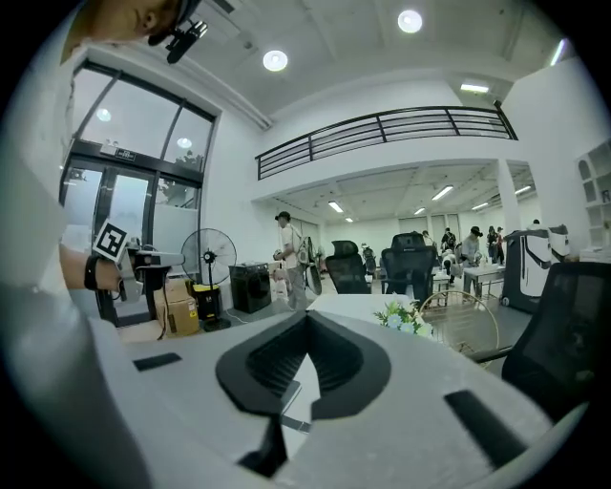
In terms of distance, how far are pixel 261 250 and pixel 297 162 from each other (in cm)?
229.9

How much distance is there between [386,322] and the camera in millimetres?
355

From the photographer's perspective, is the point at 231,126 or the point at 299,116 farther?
the point at 299,116

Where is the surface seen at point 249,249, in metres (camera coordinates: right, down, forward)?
(-1.350, 0.238, 3.195)

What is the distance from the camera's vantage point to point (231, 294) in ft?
8.205

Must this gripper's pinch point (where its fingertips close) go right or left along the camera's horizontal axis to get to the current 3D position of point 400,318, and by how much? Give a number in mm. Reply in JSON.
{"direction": "right", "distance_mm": 242}

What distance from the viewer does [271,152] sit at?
333.8 cm

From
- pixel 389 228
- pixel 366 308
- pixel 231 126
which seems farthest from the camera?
pixel 389 228

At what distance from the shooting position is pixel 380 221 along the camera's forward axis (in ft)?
17.530

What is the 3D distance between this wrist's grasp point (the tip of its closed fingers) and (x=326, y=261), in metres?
1.146

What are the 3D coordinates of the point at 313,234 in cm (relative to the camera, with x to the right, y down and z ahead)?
(28.1, -23.5, 655.6)

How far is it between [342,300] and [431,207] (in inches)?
229.55

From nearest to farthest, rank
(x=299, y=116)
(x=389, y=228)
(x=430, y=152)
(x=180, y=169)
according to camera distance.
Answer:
(x=430, y=152), (x=180, y=169), (x=299, y=116), (x=389, y=228)

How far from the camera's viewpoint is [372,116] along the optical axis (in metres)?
2.200

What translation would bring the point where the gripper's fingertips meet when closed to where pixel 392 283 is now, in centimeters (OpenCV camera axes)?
(86.6, 38.7, 117.8)

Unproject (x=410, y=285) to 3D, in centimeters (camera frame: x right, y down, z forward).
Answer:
(100.1, 44.2, 117.5)

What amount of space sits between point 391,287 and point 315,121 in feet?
12.273

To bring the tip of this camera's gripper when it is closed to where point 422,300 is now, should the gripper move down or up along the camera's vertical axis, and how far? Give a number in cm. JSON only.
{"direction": "down", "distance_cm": 54.7}

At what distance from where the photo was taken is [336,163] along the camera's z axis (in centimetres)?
243.6

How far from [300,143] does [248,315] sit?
3744mm

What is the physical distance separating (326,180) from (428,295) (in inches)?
93.81

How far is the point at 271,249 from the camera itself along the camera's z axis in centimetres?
387.7

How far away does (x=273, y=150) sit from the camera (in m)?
3.289

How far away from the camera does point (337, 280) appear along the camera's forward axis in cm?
120.3

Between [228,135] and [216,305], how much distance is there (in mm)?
3690

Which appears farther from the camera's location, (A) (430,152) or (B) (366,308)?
(A) (430,152)
